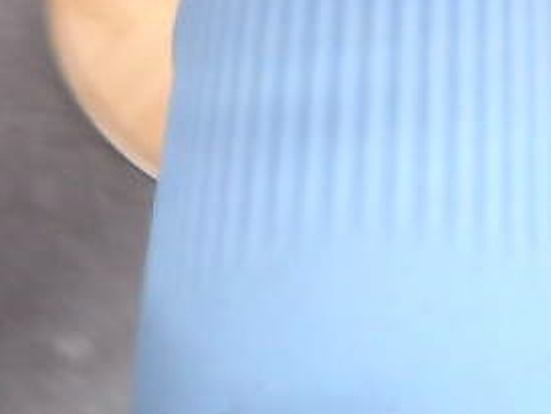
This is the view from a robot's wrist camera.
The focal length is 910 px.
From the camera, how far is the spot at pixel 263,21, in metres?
approximately 0.106 metres
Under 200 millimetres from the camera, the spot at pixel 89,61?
nope
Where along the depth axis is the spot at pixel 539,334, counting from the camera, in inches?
approximately 3.4 inches
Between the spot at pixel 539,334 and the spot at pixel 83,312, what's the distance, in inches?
approximately 9.1 inches
